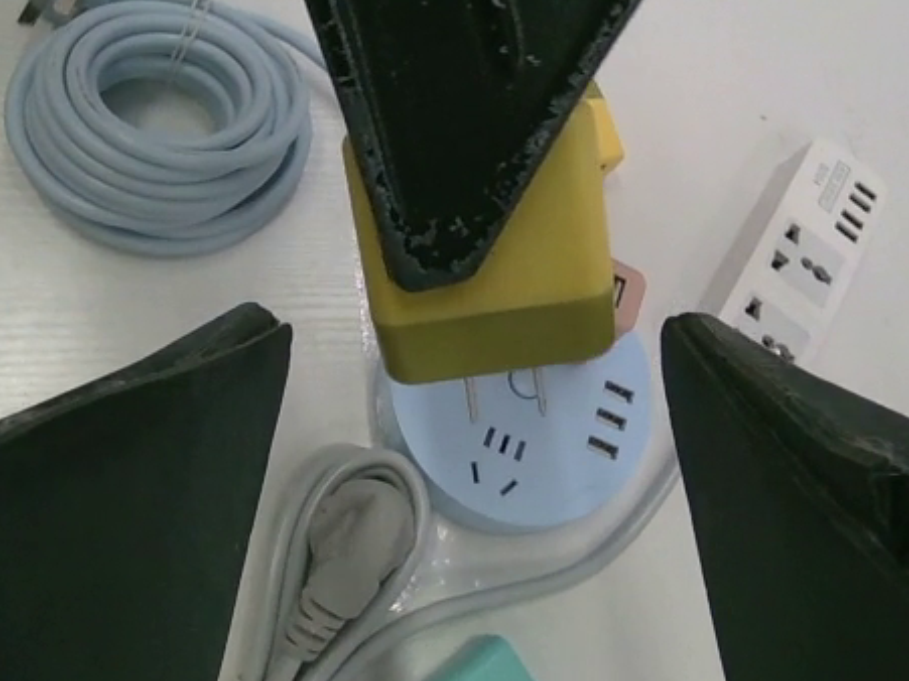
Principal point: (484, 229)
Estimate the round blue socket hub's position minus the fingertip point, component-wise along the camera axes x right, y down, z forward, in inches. (0.7, 2.5, 5.7)
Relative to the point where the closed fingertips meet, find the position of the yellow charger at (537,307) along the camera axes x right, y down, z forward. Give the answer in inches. (0.4, -0.2, -0.9)
